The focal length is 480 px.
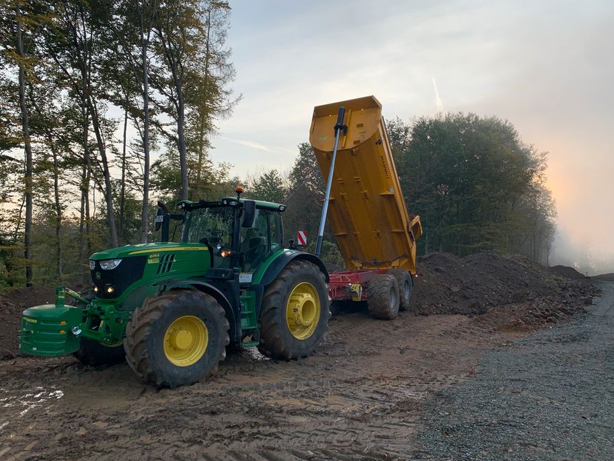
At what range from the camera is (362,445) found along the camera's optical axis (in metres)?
3.75

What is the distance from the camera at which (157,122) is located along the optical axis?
1723cm

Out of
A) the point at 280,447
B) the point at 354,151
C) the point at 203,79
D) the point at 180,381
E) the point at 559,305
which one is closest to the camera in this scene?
the point at 280,447

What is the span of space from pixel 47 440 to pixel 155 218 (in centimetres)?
348

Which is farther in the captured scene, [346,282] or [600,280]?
[600,280]

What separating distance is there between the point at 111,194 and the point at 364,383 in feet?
51.0

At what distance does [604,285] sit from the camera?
19.9 metres

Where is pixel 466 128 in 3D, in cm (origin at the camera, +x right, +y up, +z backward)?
(1155, 736, -3429)

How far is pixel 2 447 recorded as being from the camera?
3.78 m

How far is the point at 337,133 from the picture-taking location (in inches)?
376

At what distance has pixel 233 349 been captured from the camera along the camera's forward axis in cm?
680

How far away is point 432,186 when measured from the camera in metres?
32.0

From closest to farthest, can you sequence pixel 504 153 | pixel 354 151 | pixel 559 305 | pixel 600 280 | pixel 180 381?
pixel 180 381 → pixel 354 151 → pixel 559 305 → pixel 600 280 → pixel 504 153

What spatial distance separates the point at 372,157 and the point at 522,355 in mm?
4623

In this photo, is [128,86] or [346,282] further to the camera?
[128,86]

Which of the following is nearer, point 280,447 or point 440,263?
point 280,447

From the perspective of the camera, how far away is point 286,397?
496 centimetres

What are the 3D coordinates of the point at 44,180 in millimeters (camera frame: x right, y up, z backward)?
(-6405, 1233, -11683)

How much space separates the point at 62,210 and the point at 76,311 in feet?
42.6

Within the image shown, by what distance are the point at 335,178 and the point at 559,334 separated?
17.4ft

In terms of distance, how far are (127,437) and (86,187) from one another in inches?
591

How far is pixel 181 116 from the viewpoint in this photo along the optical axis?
16173 mm

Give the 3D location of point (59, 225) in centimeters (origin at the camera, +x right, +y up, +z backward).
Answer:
(-832, 18, -1609)
